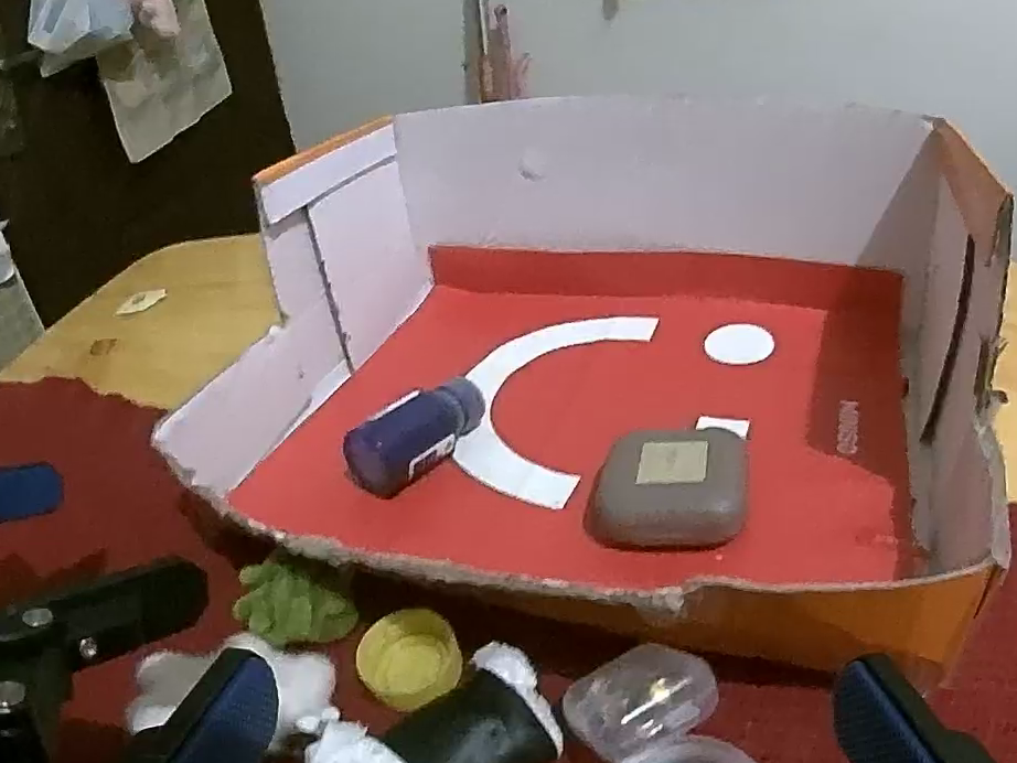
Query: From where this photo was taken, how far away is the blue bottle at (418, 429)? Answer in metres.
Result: 0.245 metres
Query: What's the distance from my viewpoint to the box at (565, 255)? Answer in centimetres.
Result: 34.4 centimetres
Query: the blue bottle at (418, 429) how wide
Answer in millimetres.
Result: 27 millimetres
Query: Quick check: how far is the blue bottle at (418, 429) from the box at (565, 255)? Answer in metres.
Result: 0.149 metres
